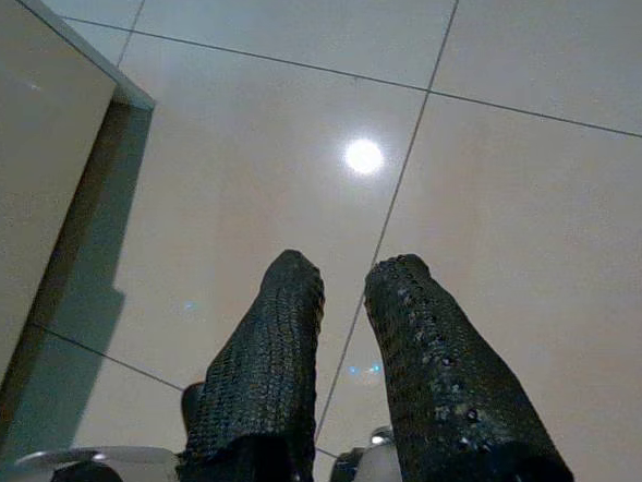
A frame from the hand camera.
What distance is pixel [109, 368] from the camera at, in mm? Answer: Around 715 millimetres.
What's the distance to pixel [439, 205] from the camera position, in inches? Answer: Around 25.9 inches.
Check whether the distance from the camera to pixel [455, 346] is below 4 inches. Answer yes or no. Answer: Yes.
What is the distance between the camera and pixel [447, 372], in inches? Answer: Around 2.5 inches.
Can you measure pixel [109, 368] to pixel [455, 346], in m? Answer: Around 0.767 metres.
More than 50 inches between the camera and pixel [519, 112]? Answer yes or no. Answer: No.
